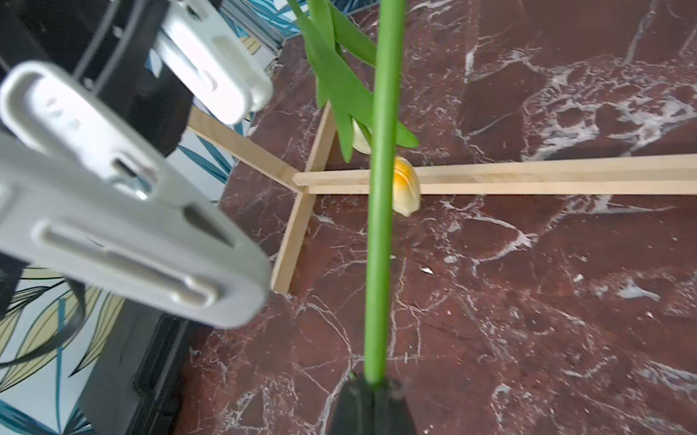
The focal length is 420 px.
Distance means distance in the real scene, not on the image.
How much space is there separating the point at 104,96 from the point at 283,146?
0.60 meters

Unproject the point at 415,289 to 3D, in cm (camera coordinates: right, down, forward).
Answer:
(6.9, 6.6, 44.1)

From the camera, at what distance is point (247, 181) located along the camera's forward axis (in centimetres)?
74.5

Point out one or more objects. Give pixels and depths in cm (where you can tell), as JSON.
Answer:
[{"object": "grey clip", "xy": [67, 194]}, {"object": "white clip", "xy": [210, 65], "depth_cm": 11.9}]

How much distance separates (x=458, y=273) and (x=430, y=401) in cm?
10.8

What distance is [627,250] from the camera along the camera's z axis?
325 millimetres

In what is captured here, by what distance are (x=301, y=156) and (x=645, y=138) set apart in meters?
0.46

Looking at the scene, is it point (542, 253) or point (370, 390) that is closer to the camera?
point (370, 390)

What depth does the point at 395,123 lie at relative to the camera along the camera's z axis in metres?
0.08

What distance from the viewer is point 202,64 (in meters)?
0.12

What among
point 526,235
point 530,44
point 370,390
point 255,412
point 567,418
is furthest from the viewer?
point 255,412

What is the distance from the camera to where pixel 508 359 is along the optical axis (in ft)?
1.18

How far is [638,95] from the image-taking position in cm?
35.4

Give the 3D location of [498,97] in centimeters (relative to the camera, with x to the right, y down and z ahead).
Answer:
(16.7, -12.6, 45.4)

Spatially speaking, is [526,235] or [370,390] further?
[526,235]

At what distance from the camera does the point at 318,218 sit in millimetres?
583

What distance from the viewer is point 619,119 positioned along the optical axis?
0.36m

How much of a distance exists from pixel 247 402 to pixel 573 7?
22.35 inches
